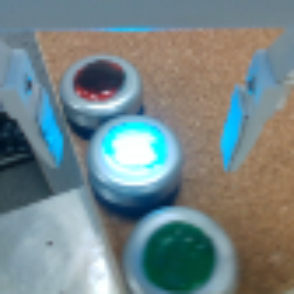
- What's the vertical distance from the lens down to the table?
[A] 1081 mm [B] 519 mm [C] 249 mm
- C
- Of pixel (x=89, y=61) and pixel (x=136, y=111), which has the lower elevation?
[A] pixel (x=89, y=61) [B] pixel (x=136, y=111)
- B
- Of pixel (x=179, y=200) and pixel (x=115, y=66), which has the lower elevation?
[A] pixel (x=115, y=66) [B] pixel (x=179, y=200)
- B
